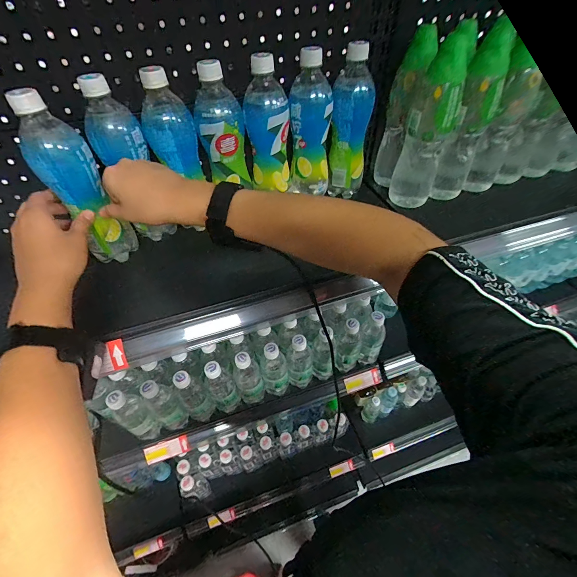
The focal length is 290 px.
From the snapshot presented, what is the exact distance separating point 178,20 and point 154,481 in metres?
1.268

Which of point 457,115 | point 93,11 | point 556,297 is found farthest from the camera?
point 556,297

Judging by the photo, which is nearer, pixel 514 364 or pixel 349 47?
pixel 514 364

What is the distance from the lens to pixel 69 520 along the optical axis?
0.215 meters

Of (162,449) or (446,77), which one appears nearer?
(446,77)

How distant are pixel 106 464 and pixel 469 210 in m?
1.324

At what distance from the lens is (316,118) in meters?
0.441

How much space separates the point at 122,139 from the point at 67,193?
9.7 cm

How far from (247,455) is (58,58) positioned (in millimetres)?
1060

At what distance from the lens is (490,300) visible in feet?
0.835

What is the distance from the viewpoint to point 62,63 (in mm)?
354

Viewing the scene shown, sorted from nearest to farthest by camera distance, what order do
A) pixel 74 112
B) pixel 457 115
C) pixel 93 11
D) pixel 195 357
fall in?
pixel 93 11
pixel 74 112
pixel 457 115
pixel 195 357

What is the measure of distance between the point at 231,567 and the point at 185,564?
7.11 inches

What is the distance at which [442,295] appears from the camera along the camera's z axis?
29.3cm

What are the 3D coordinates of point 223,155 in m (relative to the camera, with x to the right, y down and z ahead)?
(-0.095, -0.195, 0.428)

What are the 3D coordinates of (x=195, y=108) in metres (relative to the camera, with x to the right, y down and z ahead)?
(-0.128, -0.248, 0.401)

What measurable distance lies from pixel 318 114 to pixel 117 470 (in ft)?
3.971

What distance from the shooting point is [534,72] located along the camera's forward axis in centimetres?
44.1

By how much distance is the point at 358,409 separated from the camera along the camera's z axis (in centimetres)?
117.7

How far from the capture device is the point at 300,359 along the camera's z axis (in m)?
0.642

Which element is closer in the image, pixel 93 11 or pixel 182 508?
pixel 93 11

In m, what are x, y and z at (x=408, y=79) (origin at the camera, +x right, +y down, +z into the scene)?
(0.189, -0.330, 0.461)

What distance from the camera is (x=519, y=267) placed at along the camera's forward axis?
2.363 ft
